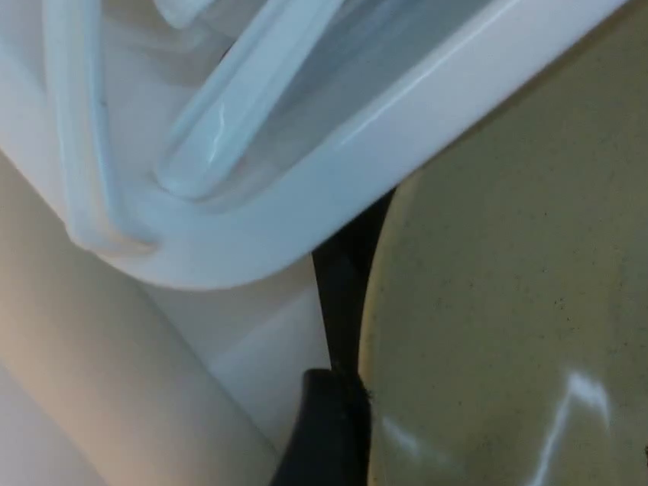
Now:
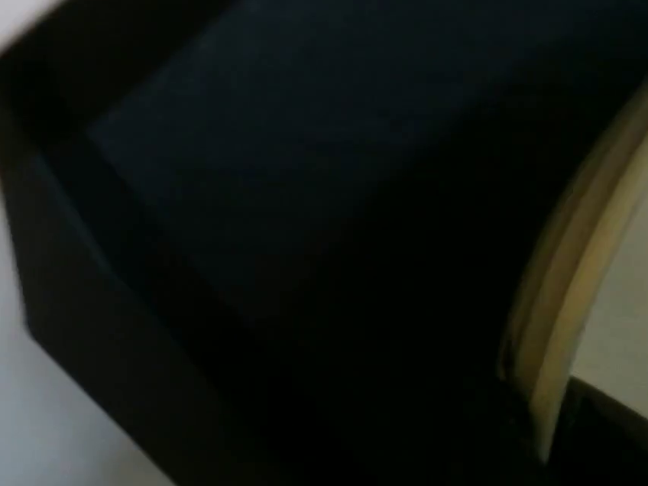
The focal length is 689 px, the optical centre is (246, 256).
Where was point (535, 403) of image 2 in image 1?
on the gripper
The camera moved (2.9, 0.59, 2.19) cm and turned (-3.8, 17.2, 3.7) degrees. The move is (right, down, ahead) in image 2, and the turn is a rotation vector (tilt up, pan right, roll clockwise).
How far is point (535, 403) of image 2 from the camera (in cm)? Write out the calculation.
In image 1: it moves with the camera, so can't triangulate
Depth ≈ 10.5 cm
